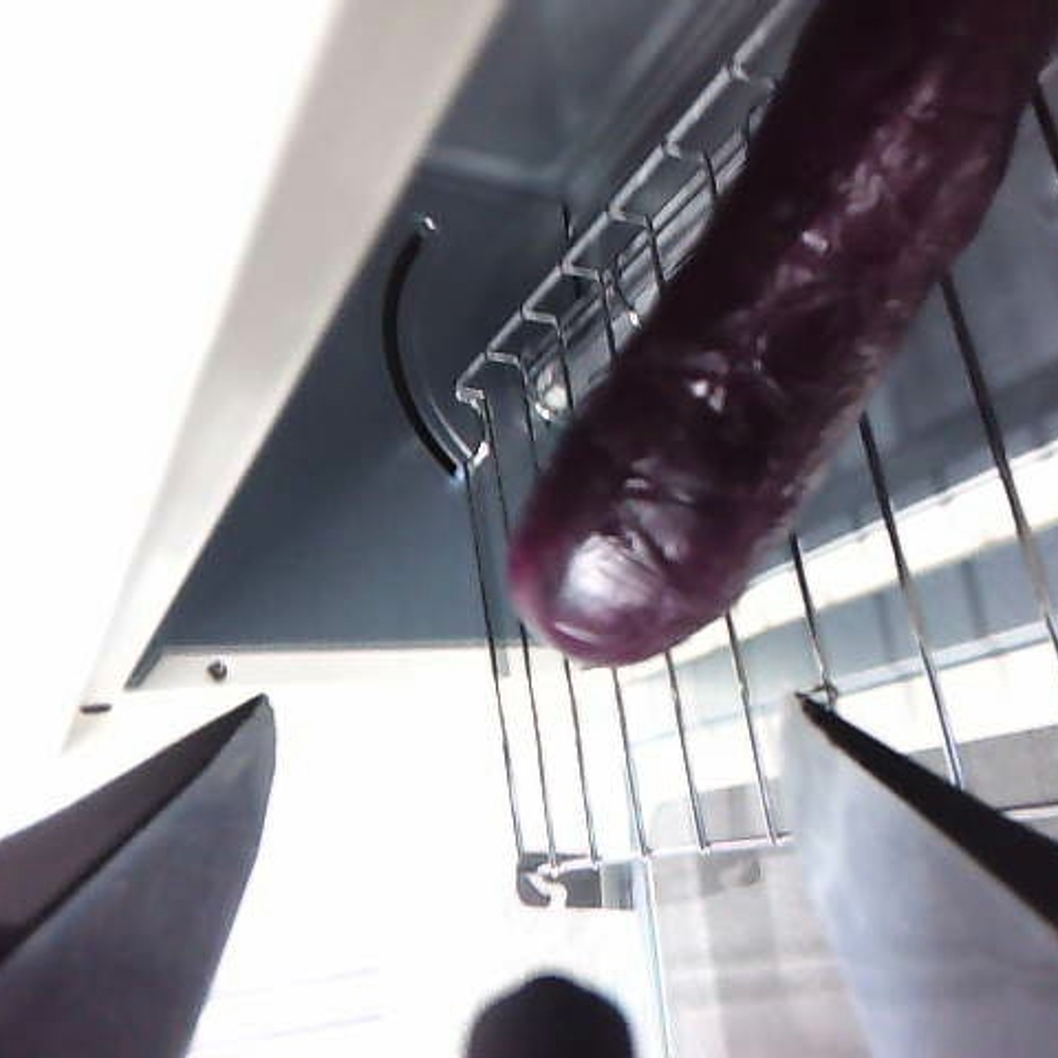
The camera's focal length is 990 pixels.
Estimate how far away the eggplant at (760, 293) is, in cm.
14.8
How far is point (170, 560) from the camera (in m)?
0.145
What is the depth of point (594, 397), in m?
0.161
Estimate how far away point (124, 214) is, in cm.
9.9
